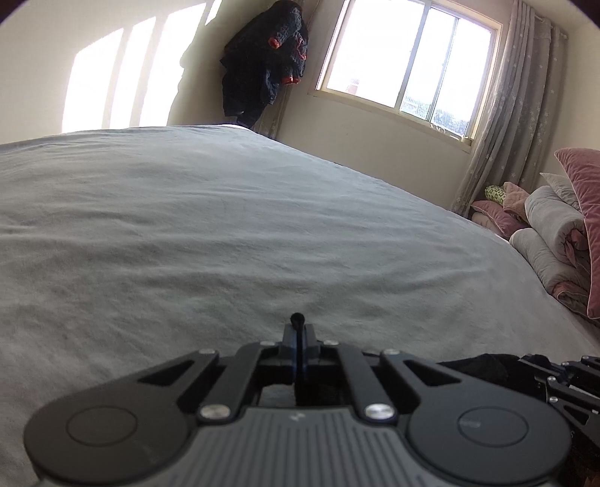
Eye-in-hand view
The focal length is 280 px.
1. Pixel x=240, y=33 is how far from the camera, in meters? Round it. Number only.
1.6
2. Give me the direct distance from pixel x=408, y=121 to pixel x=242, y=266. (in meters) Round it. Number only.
2.2
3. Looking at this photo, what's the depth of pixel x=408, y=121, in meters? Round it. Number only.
1.9
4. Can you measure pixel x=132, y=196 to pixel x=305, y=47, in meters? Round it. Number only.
2.2
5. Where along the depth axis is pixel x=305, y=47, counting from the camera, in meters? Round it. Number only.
1.8
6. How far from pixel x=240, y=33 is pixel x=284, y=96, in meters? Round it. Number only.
0.7
